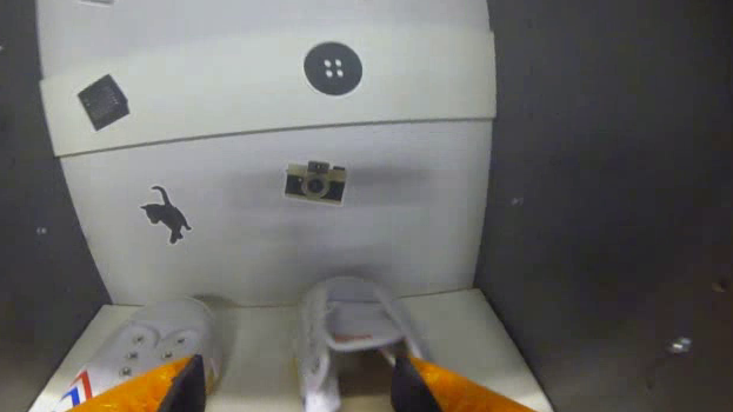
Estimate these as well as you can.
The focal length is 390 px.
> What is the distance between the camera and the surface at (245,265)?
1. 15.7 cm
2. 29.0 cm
2
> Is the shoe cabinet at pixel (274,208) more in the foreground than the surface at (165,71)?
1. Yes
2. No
2
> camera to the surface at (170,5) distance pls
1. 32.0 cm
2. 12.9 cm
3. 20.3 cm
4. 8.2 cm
3
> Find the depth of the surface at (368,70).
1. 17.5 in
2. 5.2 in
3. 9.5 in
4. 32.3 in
3
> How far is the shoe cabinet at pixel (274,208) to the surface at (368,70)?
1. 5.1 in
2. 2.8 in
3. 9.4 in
1
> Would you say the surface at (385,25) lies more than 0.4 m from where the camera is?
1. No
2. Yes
1
